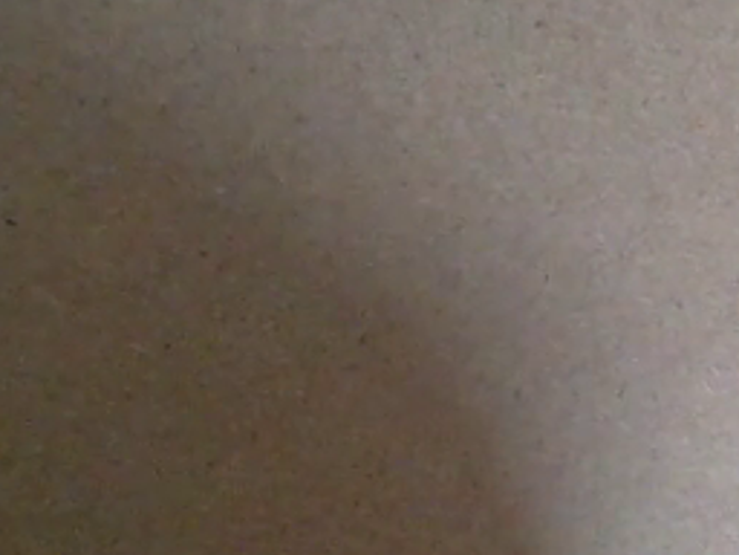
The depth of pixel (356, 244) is 3.1 inches.
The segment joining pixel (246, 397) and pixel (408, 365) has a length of 0.5 inches.
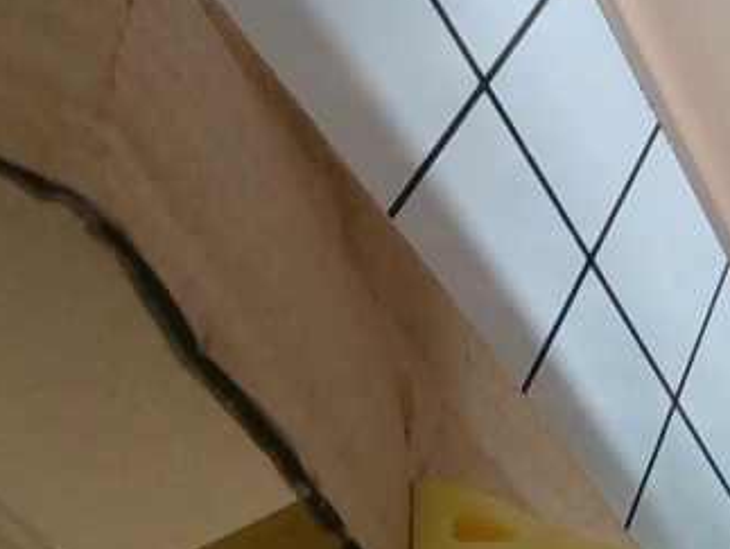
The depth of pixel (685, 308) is 18.1 inches.
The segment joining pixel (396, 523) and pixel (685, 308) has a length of 16.2 inches.
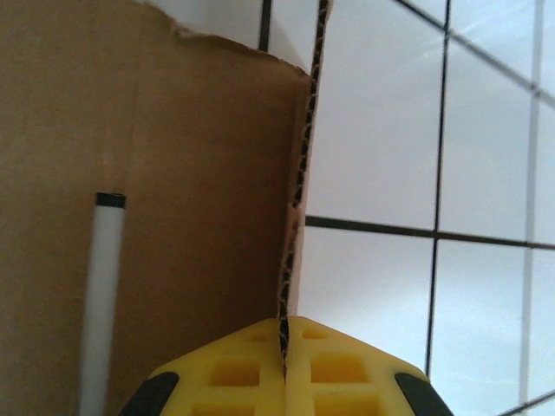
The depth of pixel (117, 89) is 3.5 inches.
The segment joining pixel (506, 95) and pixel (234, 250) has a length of 7.6 inches.
